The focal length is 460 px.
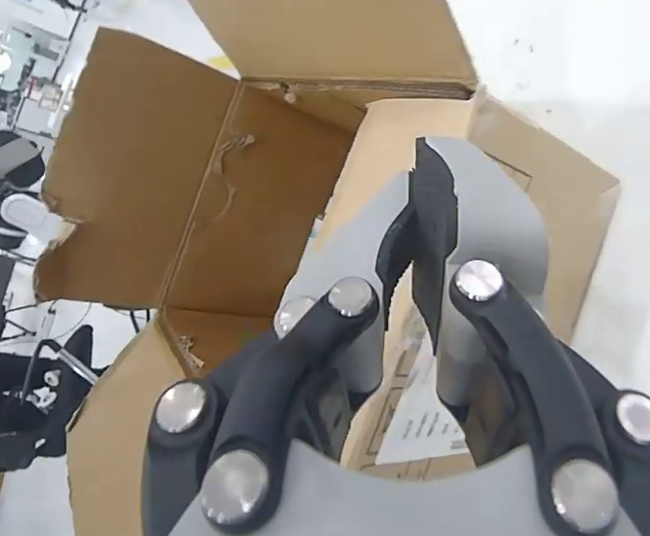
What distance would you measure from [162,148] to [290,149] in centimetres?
11.5

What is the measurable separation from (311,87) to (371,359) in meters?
0.268

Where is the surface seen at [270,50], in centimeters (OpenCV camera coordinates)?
(-4.4, -15.3, 32.2)

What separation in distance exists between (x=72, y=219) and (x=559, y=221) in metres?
0.386

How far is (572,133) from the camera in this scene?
0.309m

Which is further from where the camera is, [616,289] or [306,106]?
[306,106]

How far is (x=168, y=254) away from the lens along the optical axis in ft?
1.530

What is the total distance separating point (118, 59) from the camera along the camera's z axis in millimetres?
398

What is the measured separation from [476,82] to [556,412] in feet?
0.513

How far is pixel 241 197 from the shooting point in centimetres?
47.4

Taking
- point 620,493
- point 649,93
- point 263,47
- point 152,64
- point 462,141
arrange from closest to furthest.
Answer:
point 620,493
point 462,141
point 649,93
point 263,47
point 152,64

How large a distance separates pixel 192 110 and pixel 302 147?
0.360 feet

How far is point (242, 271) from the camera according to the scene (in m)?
0.501

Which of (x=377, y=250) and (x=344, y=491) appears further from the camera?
(x=377, y=250)

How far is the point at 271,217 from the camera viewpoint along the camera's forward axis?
19.44 inches

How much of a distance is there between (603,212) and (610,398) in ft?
0.794

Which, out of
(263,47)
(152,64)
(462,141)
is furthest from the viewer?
(152,64)

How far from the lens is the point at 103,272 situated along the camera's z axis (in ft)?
1.477

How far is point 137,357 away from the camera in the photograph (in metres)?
0.453

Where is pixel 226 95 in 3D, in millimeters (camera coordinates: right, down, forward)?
(-95, -158, 434)

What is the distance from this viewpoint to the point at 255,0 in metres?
0.277

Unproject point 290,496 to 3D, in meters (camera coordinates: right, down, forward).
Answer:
(-0.004, 0.028, 0.066)

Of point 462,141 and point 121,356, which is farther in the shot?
point 121,356
